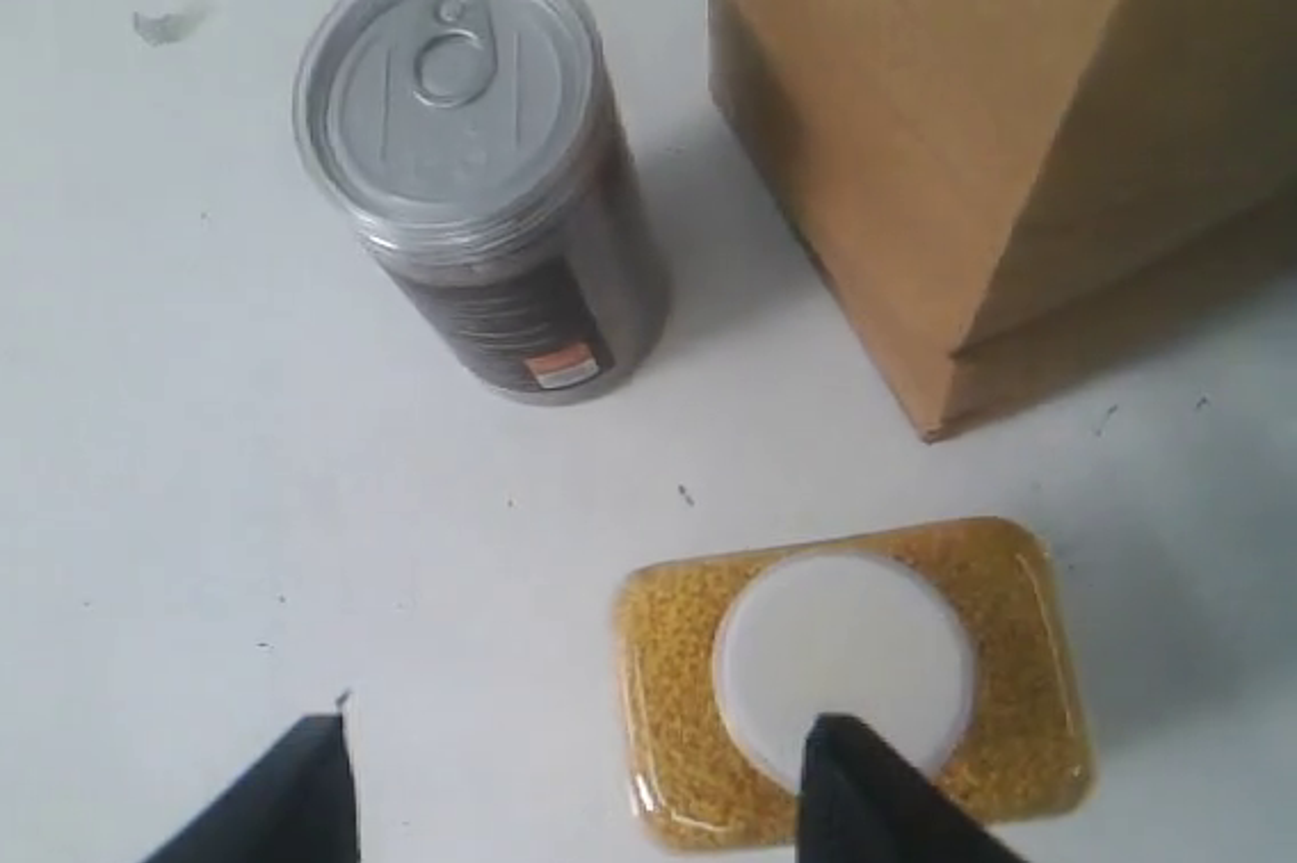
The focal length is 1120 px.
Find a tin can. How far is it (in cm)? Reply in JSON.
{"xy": [457, 124], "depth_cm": 25.8}
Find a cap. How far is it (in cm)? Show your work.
Pixel: (836, 633)
Edge pixels: (713, 682), (972, 652)
Size in the image = √((972 − 713)² + (682 − 652)²) = 261 px
Actual size ≈ 3.9 cm
Distance = focal length × actual size ÷ size in the image = 1120 × 3.9 ÷ 261 = 16.7 cm
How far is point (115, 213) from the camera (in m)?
0.422
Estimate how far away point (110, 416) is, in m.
0.399
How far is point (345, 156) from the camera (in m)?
0.261
